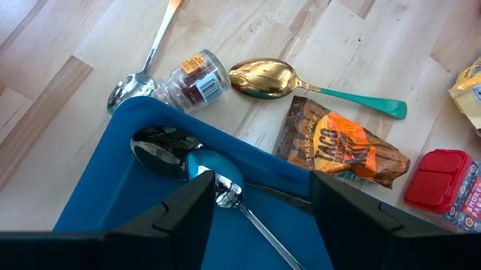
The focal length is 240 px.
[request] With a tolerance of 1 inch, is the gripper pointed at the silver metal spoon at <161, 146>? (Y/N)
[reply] N
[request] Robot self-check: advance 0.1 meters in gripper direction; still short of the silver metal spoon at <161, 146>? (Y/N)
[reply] N
